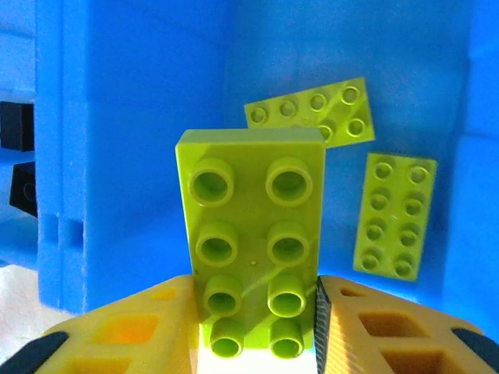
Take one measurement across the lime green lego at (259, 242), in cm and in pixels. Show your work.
Physical size ~ 3.0 cm
Opposite edges: (189, 242), (318, 242)
Apparent size = 318 - 189 = 129 px
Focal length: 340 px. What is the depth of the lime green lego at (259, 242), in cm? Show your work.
Depth = focal length * physical size / apparent size = 340 * 3.0 / 129 = 7.9 cm
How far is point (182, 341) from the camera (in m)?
0.066
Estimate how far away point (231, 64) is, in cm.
20.4
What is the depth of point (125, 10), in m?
0.121
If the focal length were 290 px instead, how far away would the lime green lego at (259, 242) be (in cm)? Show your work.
Depth = focal length * physical size / apparent size = 290 * 3.0 / 129 = 6.7 cm
